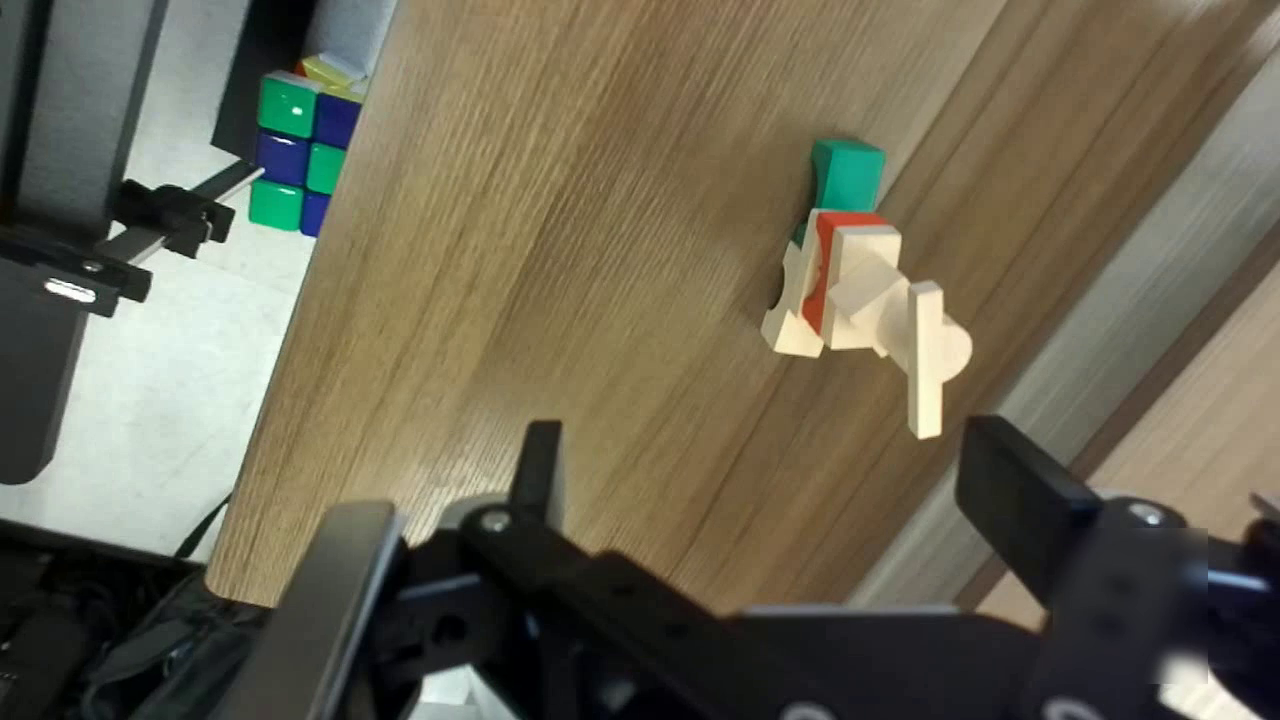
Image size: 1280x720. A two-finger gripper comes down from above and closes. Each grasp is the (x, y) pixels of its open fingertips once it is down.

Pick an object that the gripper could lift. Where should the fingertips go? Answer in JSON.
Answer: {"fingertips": [[860, 344], [973, 317]]}

